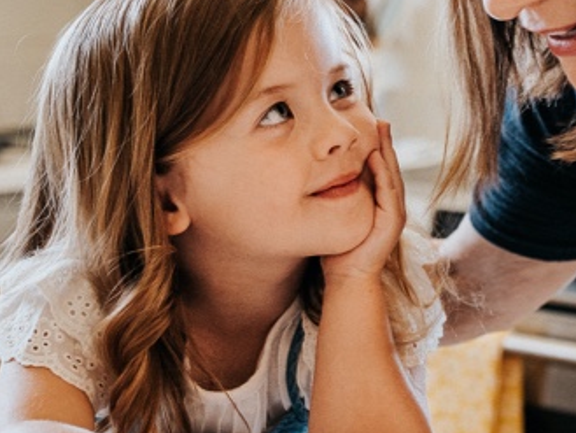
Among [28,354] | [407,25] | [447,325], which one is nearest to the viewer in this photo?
[28,354]

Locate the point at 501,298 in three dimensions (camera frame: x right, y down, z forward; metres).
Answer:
(0.19, 0.07, 1.38)

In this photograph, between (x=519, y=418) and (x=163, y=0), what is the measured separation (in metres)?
1.30

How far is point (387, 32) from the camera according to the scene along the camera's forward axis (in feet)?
10.4

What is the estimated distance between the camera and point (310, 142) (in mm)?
1207

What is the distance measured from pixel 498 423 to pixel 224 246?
120 cm

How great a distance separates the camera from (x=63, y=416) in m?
1.09

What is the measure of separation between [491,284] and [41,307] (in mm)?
422

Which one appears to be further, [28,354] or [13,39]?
[13,39]

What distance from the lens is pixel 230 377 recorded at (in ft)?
4.18

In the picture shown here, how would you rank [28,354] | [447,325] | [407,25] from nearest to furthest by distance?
[28,354] → [447,325] → [407,25]

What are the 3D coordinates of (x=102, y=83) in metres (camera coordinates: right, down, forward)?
(-0.15, -0.11, 1.25)

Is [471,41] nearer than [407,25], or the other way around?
[471,41]

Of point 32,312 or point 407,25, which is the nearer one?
point 32,312

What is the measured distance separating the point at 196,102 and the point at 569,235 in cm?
35

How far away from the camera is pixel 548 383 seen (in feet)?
7.67

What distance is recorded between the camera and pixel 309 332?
4.22ft

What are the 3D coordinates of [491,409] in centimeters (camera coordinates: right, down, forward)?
(30, 29, 235)

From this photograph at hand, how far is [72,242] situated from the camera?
1.24 m

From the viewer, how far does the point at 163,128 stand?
123 cm

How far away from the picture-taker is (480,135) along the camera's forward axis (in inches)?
50.8

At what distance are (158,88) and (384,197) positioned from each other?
0.64ft

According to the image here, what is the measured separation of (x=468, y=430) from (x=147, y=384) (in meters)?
1.27
